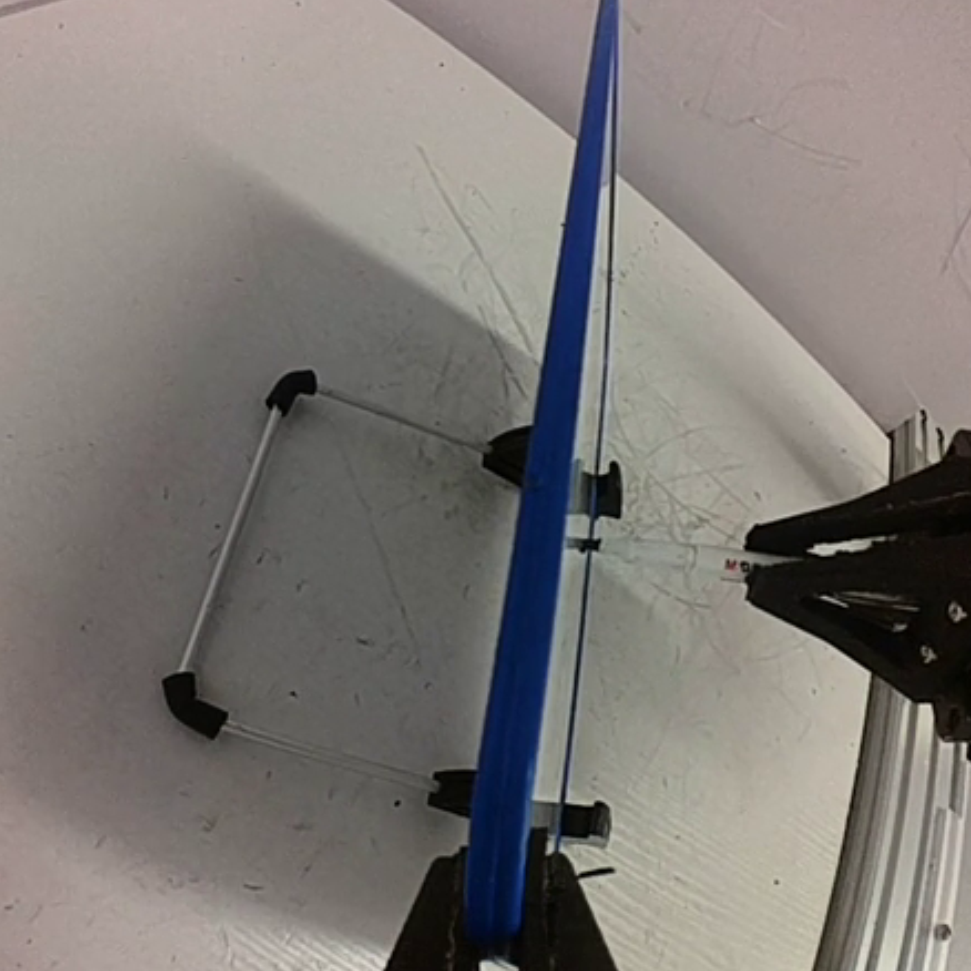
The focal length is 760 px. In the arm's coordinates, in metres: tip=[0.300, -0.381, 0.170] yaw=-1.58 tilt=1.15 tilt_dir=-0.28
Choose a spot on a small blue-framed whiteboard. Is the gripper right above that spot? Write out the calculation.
Small blue-framed whiteboard: at (566, 433)
Where the gripper would land: (252, 916)
Error right in the picture ≈ -0.010 m, after correcting for the viewing angle (in raw pixels, the point is right of the landing spot)
Error up in the picture ≈ 0.049 m
Picture right, in the arm's axes = (cos(yaw), sin(yaw)) = (cos(-1.58), sin(-1.58)) = (-0.009, -1.000)
Picture up, in the arm's axes = (-sin(yaw), cos(yaw)) = (1.000, -0.009)
Move = error right · picture right + error up · picture up = -0.010 · (-0.009, -1.000) + 0.049 · (1.000, -0.009) = (0.049, 0.010) m
New position = tip + move = (0.300, -0.381) + (0.049, 0.010) = (0.349, -0.371) m
Distance to move = √(0.049² + 0.010²) = 0.050 m
Lined up (within 0.02 m)? 0.050 ≥ 0.02, so no
